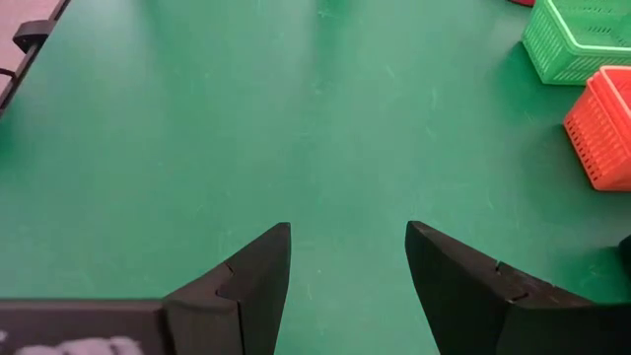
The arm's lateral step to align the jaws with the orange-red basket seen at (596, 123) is 259 millimetres to the right.
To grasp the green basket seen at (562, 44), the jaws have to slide right.
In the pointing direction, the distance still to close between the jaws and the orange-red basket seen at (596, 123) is 208 millimetres.
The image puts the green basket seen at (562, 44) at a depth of 343 millimetres.
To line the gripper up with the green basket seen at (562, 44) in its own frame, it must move 72 millimetres up.
